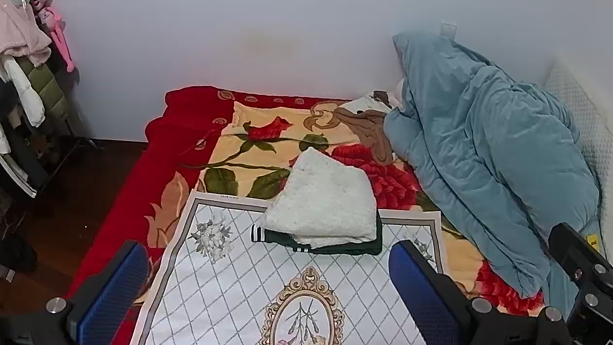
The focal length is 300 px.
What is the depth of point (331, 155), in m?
0.959
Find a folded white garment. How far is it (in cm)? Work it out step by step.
Location: (324, 199)
Opposite edges: (284, 186), (375, 223)
Apparent size = sqrt((375 - 284)**2 + (223 - 186)**2) = 98 px
Actual size ~ 24.9 cm
Distance = focal length * actual size / apparent size = 300 * 24.9 / 98 = 76.2 cm
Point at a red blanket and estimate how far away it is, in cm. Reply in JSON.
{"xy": [186, 122], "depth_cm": 115.4}
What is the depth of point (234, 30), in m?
1.116
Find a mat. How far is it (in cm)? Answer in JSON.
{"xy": [215, 335], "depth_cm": 56.9}
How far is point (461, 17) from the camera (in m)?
0.846
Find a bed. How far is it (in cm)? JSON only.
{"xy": [114, 216], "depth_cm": 82.8}
